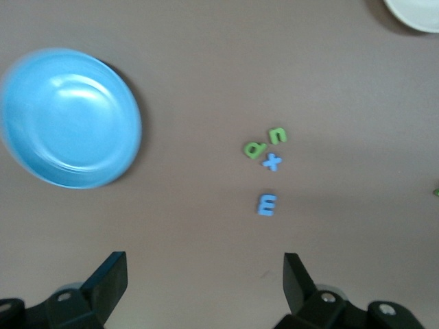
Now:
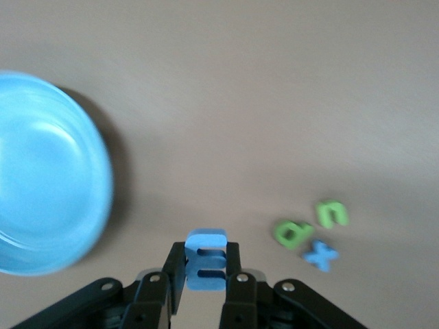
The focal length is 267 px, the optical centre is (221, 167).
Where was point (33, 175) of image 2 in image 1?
[78, 121]
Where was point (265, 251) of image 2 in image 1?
[239, 162]
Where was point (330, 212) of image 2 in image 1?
[277, 134]
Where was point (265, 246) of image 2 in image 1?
[238, 158]
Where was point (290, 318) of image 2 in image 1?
on the gripper
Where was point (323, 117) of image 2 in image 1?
[271, 75]
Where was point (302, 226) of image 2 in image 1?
[260, 144]
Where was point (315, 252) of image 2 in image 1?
[268, 159]
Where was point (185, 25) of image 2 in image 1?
[180, 13]
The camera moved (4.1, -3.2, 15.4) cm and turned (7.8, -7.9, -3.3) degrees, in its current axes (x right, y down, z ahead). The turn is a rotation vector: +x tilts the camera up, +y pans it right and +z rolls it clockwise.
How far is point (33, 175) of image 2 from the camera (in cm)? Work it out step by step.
Match in image 1: (78, 121)
Lens distortion: small
Without the rotation = (78, 121) rotated by (-7.8, 7.9, 3.3) degrees = (126, 153)
Parallax in x = 126 - 33 = 93 px
Pixels from centre = 126 - 221 = -95 px
Depth = (focal length × move right - pixels from centre × move ahead) / parallax = (267 × 4.1 - (-95) × 15.4) / 93 = (1094.7 - (-1463)) / 93 = 2557.7 / 93 = 27.5 cm
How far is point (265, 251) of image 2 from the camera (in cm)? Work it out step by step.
Match in image 1: (239, 162)
Lens distortion: small
Without the rotation = (239, 162) rotated by (-7.8, 7.9, 3.3) degrees = (276, 201)
Parallax in y = 201 - 251 = -50 px
Pixels from centre = 201 - 167 = 34 px
Depth = (focal length × move down - pixels from centre × move ahead) / parallax = (267 × (-3.2) - 34 × 15.4) / (-50) = (-854.4 - 523.6) / (-50) = -1378 / (-50) = 27.6 cm
